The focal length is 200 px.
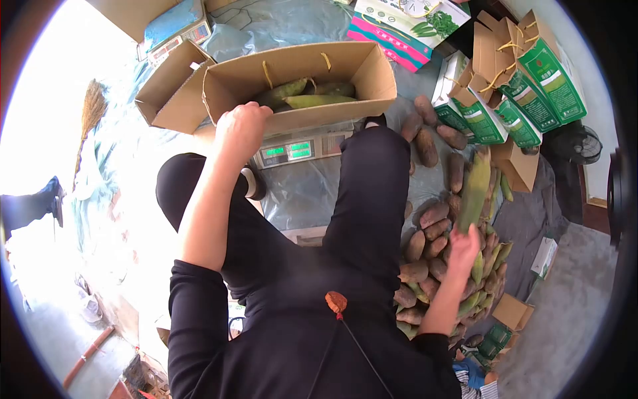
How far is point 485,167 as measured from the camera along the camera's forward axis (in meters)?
0.34

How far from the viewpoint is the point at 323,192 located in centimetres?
73.4

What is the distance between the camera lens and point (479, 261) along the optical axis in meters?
0.60

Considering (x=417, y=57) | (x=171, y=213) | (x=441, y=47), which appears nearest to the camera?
(x=171, y=213)

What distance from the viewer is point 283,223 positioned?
737mm

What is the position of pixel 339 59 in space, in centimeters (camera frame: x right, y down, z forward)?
(6.6, -34.7, 42.3)

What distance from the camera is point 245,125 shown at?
253 millimetres

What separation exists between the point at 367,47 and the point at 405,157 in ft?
0.88

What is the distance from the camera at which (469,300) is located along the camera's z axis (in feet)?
1.96

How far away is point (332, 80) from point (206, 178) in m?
0.48

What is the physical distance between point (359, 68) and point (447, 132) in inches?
19.06

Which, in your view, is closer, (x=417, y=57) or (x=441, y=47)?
(x=417, y=57)

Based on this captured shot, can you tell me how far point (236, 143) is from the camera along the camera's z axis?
0.813 ft

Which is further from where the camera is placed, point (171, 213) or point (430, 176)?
point (430, 176)

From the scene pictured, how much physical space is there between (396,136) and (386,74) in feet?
0.59

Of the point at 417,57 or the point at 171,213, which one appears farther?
the point at 417,57

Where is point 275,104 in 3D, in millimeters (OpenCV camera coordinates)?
(-108, -264, 527)

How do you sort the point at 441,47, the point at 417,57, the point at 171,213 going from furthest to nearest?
the point at 441,47
the point at 417,57
the point at 171,213

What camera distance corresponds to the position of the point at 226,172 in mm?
245

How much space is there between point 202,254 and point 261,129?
0.19m

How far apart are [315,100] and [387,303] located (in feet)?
1.57

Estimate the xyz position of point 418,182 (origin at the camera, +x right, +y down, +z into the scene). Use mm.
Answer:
(429, -66, 755)

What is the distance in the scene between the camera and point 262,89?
48.6cm
